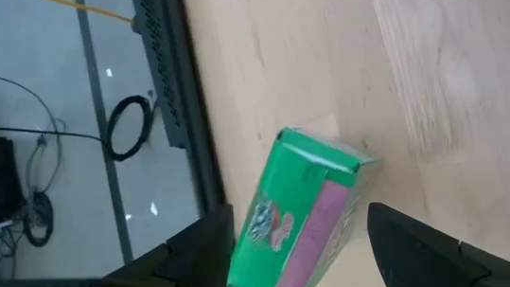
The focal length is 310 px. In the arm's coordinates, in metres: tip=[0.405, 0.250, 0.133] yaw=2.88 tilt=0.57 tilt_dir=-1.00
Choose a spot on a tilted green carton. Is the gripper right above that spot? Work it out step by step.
Tilted green carton: pixel (298, 217)
Spot straight below the gripper: (300, 213)
Error right in the image ≈ -0.001 m
Error up in the image ≈ -0.001 m
Image right, in the arm's axes = (cos(yaw), sin(yaw)) = (cos(2.88), sin(2.88)) = (-0.966, 0.259)
Image up, in the arm's axes = (-sin(yaw), cos(yaw)) = (-0.259, -0.966)
Move = error right * image right + error up * image up = -0.001 * (-0.966, 0.259) + (-0.001) * (-0.259, -0.966) = (0.001, 0.001) m
Target = tip + move = (0.405, 0.250) + (0.001, 0.001) = (0.406, 0.251) m
Distance to move = sqrt(0.001^2 + 0.001^2) = 0.001 m
Lined up (within 0.02 m)? 0.001 < 0.02, so yes
